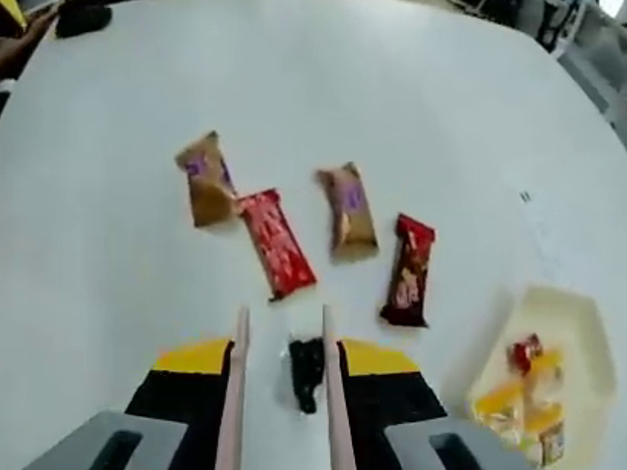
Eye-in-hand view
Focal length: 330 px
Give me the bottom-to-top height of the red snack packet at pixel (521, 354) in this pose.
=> 0.8 inches.
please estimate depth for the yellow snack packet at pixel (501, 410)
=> 6.2 inches.
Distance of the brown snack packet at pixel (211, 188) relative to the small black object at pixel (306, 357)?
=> 5.2 inches.
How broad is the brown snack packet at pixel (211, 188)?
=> 1.2 inches.
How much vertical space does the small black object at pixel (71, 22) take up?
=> 1.1 inches.
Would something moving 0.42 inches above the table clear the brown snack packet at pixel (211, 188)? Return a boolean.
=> False
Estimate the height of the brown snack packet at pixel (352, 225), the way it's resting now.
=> 0.8 inches.
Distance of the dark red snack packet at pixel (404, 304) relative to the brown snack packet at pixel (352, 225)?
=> 2.8 inches.
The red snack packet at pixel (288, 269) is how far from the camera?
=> 8.5 inches.
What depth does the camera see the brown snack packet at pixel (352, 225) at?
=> 9.3 inches.
